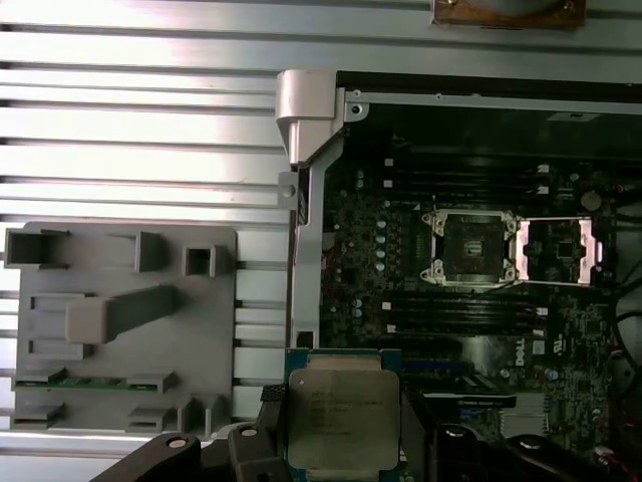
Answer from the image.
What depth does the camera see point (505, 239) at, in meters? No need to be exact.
Roughly 0.39 meters from the viewpoint.

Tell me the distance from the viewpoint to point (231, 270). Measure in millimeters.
It's roughly 404 millimeters from the lens.

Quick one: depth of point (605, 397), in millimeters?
Its depth is about 386 millimeters.

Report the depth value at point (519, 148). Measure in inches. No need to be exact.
Estimated at 14 inches.

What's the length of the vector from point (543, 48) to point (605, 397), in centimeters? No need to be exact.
Looks like 36 centimeters.

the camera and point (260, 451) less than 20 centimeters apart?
Yes.

